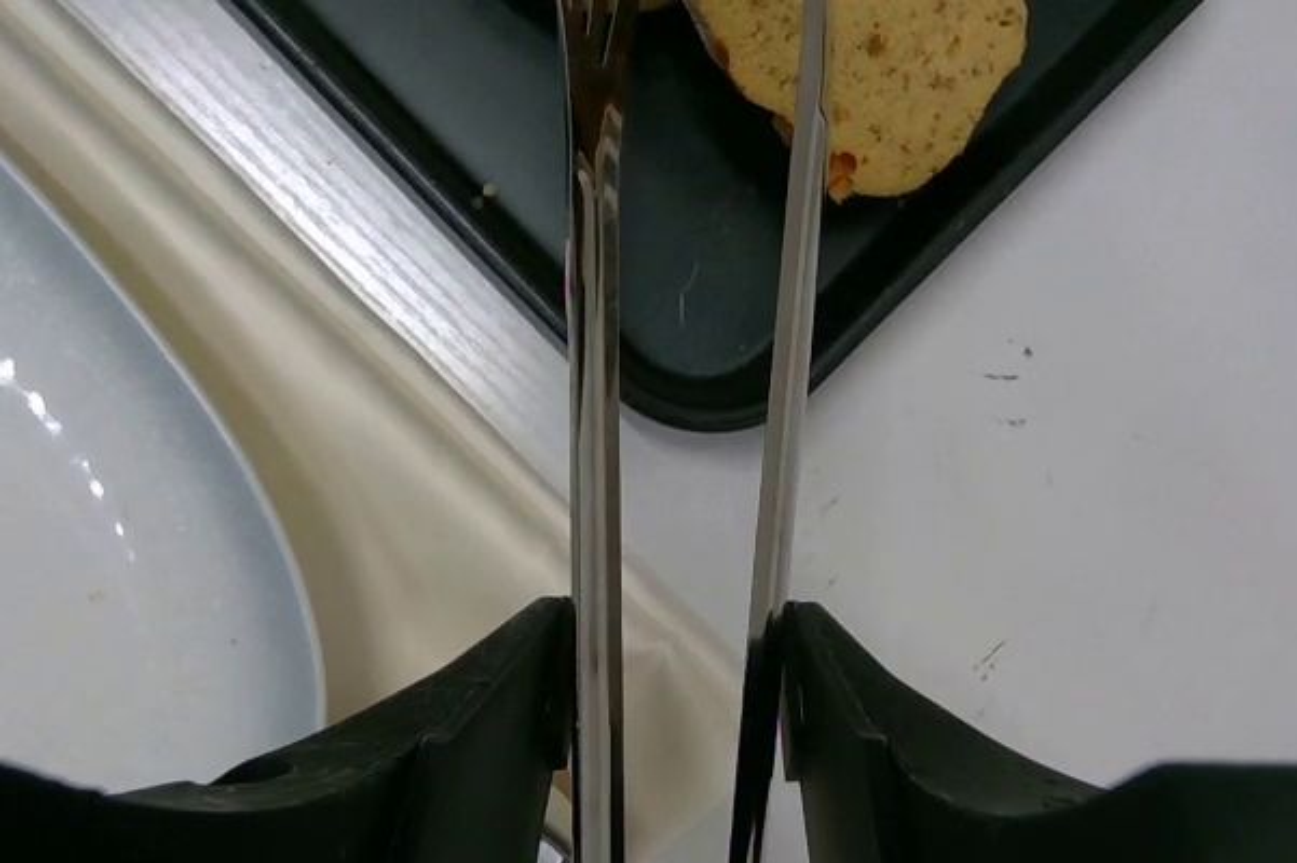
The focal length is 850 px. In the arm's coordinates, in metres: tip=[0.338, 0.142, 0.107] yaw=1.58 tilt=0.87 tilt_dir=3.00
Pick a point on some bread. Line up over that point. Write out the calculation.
Bread: at (918, 70)
Going straight down, the gripper lands at: (634, 576)
Error right in the picture ≈ 0.069 m
Error up in the picture ≈ 0.129 m
Picture right, in the arm's axes = (cos(yaw), sin(yaw)) = (cos(1.58), sin(1.58)) = (-0.009, 1.000)
Picture up, in the arm's axes = (-sin(yaw), cos(yaw)) = (-1.000, -0.009)
Move = error right × picture right + error up × picture up = 0.069 × (-0.009, 1.000) + 0.129 × (-1.000, -0.009) = (-0.130, 0.068) m
Goal = tip + move = (0.338, 0.142) + (-0.130, 0.068) = (0.208, 0.210) m
Length of the move = √((-0.130)² + 0.068²) = 0.147 m
Already lined up (within 0.02 m)? 0.147 ≥ 0.02, so no
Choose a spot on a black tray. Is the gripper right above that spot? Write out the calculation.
Black tray: at (447, 85)
Going straight down, the gripper lands at: (634, 576)
Error right in the picture ≈ -0.050 m
Error up in the picture ≈ 0.131 m
Picture right, in the arm's axes = (cos(yaw), sin(yaw)) = (cos(1.58), sin(1.58)) = (-0.009, 1.000)
Picture up, in the arm's axes = (-sin(yaw), cos(yaw)) = (-1.000, -0.009)
Move = error right × picture right + error up × picture up = -0.050 × (-0.009, 1.000) + 0.131 × (-1.000, -0.009) = (-0.131, -0.051) m
Goal = tip + move = (0.338, 0.142) + (-0.131, -0.051) = (0.207, 0.091) m
Length of the move = √((-0.131)² + (-0.051)²) = 0.141 m
Lined up (within 0.02 m)? 0.141 ≥ 0.02, so no
